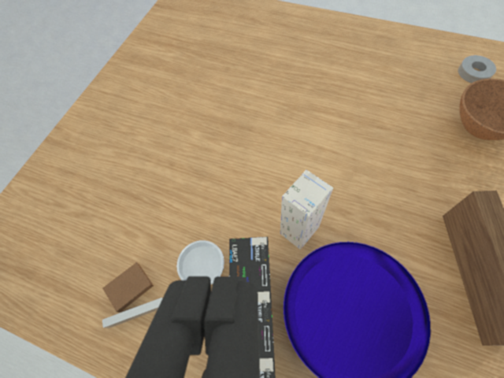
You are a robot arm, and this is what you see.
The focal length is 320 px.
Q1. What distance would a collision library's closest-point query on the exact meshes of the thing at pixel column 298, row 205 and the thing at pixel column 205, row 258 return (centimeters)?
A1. 11.1

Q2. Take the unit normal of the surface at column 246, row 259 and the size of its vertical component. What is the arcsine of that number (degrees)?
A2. 90

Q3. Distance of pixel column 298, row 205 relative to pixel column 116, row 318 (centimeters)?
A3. 35.2

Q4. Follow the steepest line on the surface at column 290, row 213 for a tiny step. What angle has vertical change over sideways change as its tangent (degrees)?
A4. 90

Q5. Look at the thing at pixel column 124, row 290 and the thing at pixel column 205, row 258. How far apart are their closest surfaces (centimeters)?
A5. 4.9

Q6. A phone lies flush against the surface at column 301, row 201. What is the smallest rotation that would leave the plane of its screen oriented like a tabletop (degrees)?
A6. 0

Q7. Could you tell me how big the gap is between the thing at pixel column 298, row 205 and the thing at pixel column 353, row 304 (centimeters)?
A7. 1.8

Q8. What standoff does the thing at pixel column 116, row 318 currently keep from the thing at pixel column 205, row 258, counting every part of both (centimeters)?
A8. 4.1

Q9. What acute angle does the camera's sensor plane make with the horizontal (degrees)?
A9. 27

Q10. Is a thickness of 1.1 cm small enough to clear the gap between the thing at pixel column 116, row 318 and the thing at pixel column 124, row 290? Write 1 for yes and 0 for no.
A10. 0

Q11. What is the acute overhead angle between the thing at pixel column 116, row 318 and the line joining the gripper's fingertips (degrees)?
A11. 20

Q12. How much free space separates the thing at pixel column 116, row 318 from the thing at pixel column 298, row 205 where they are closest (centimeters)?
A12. 23.2

